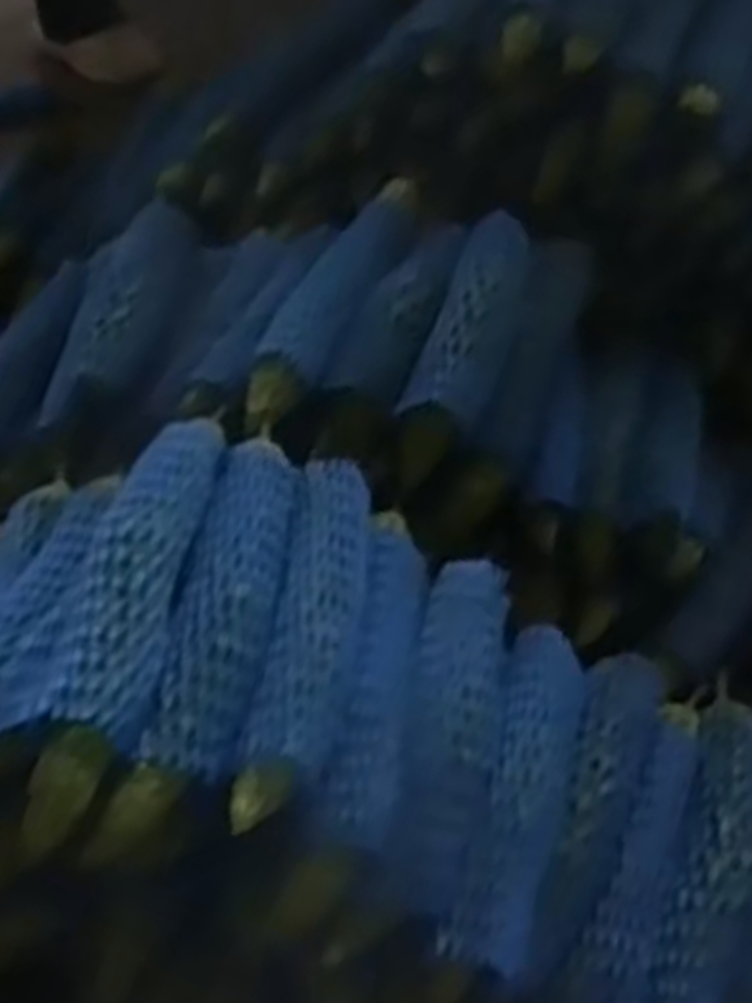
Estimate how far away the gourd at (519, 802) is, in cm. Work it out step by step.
Edges: (559, 630), (472, 965)
Actual size ≈ 19.9 cm
Size in pixels = √((559 - 472)² + (965 - 630)²) = 346 px
Focal length ≈ 1330 px
Depth = focal length · actual size / size in pixels = 1330 · 19.9 / 346 = 76.5 cm
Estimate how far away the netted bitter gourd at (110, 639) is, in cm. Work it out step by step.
Edges: (174, 422), (52, 850)
Actual size ≈ 25.1 cm
Size in pixels = √((174 - 52)² + (850 - 422)²) = 445 px
Depth = focal length · actual size / size in pixels = 1330 · 25.1 / 445 = 75.0 cm
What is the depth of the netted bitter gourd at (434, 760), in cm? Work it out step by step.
Edges: (479, 561), (420, 915)
Actual size ≈ 21.0 cm
Size in pixels = √((479 - 420)² + (915 - 561)²) = 359 px
Depth = focal length · actual size / size in pixels = 1330 · 21.0 / 359 = 77.8 cm
